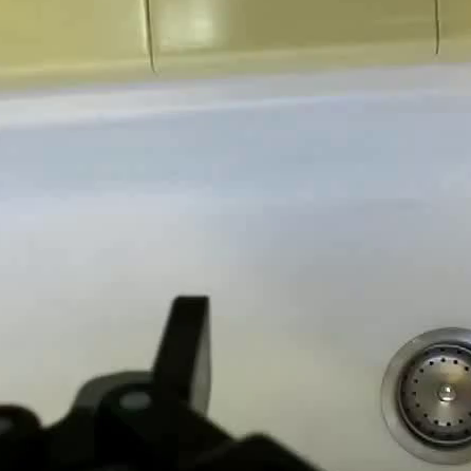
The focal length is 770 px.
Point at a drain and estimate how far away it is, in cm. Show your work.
Location: (448, 389)
Edges: (449, 328), (449, 463)
Apparent size = 463 - 328 = 135 px
Physical size ≈ 11.0 cm
Distance = focal length * physical size / apparent size = 770 * 11.0 / 135 = 62.7 cm
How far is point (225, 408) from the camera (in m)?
0.622
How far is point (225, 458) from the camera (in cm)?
9.5
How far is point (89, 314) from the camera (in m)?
0.615
